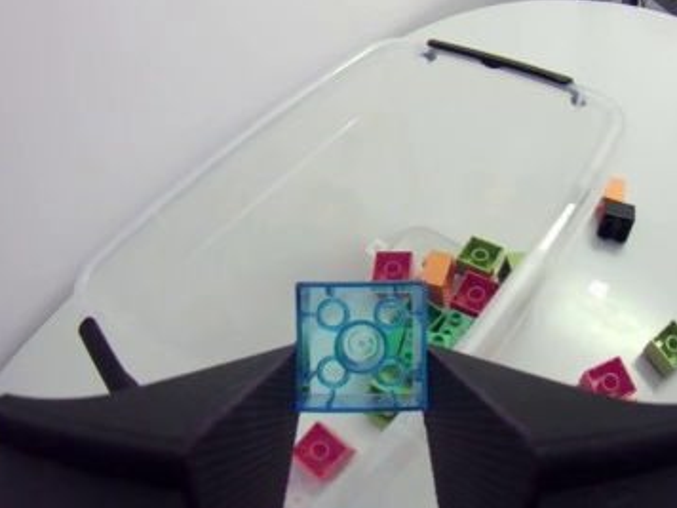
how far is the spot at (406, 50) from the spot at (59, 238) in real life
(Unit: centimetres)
The distance is about 43.5 cm.
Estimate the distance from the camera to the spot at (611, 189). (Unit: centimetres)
The spot at (611, 189) sits about 33.8 cm away.
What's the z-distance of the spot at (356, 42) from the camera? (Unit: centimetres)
It's roughly 62.9 cm from the lens.
